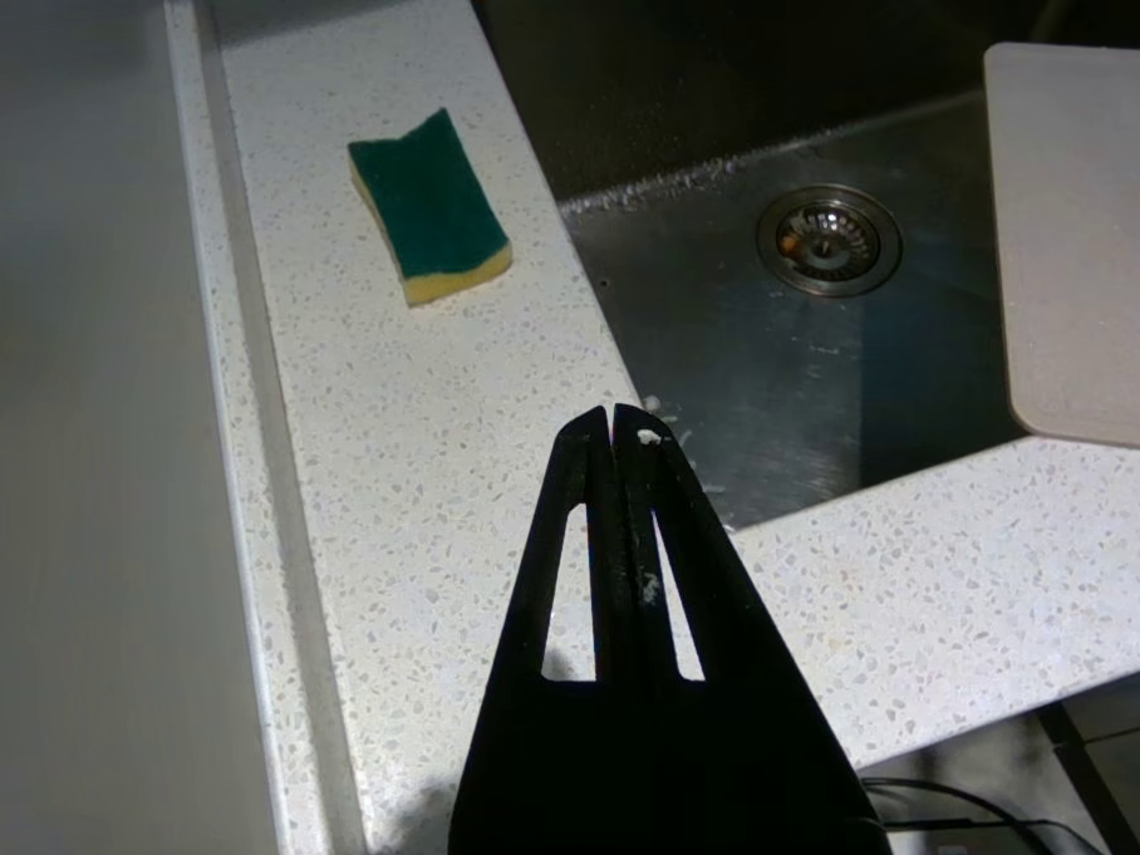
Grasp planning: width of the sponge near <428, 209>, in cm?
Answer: 5.4 cm
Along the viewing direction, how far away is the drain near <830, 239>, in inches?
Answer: 26.3 in
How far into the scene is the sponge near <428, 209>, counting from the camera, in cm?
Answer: 39.0 cm
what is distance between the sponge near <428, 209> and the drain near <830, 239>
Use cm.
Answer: 40.7 cm
